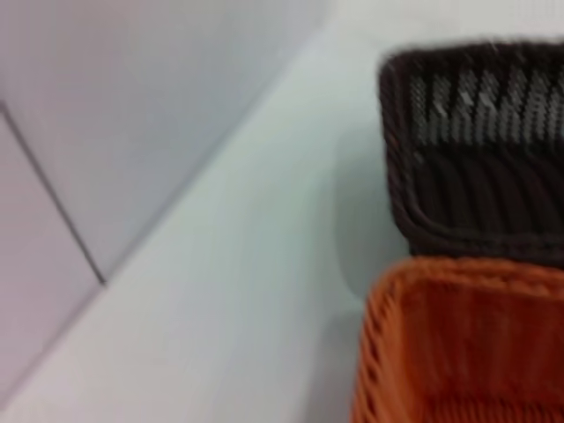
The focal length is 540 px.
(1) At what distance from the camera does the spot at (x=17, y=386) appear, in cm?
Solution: About 38.5 centimeters.
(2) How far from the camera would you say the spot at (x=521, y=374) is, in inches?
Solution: About 13.6 inches.
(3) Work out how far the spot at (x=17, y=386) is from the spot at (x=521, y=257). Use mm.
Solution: About 351 millimeters.
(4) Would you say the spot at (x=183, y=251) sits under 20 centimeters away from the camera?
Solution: No.
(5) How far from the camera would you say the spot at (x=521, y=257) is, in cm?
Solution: About 32.8 centimeters.
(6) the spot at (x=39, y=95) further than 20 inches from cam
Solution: No.
